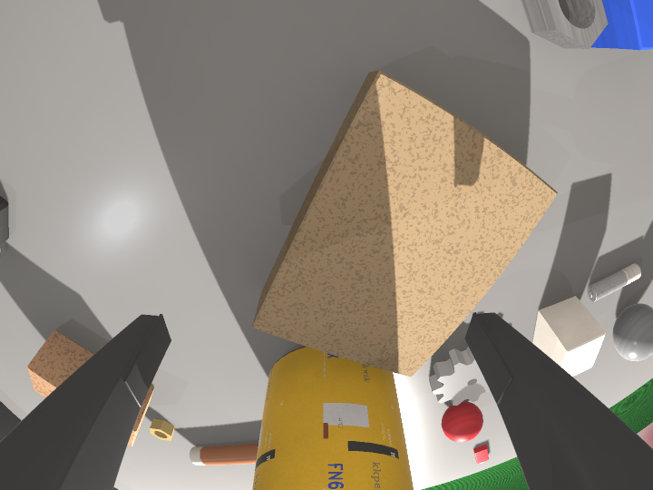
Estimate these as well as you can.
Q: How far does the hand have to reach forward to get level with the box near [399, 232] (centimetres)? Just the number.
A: 2.0
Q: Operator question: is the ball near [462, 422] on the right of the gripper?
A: Yes.
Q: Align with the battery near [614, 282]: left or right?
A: right
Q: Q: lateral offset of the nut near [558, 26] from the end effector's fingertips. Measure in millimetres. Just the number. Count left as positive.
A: -87
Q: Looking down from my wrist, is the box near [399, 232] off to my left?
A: No.
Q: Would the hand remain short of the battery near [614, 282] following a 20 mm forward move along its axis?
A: Yes.
